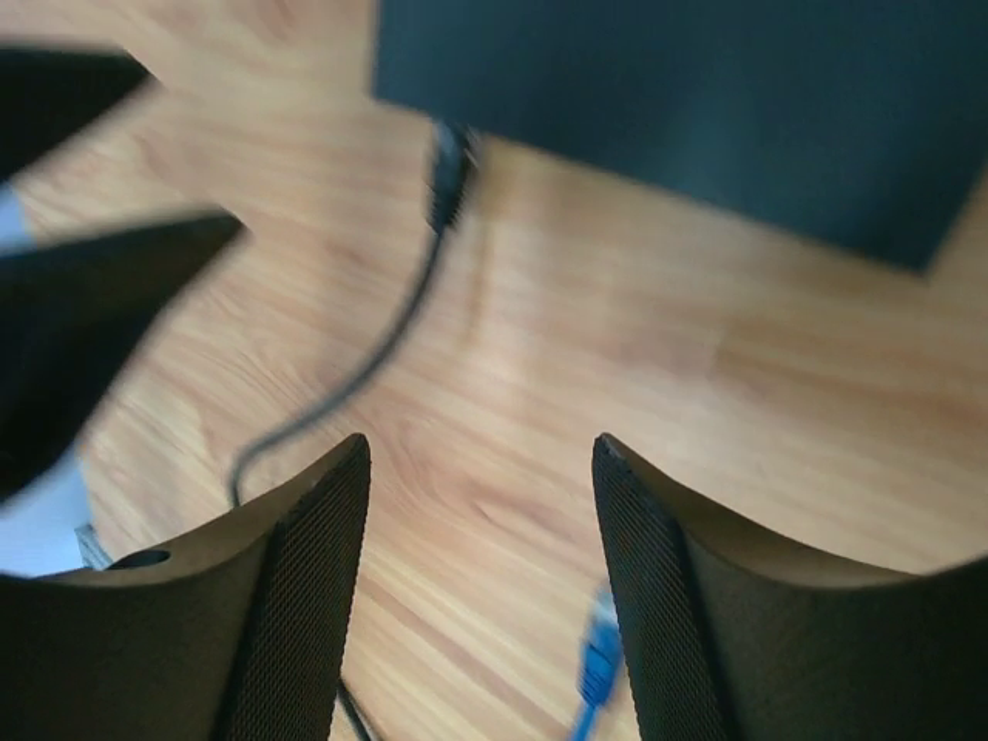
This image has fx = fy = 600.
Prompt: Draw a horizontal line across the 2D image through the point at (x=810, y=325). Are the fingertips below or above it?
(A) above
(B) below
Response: B

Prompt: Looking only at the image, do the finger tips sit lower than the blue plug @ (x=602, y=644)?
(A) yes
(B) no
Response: B

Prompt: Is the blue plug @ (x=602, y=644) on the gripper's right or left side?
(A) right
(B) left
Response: A

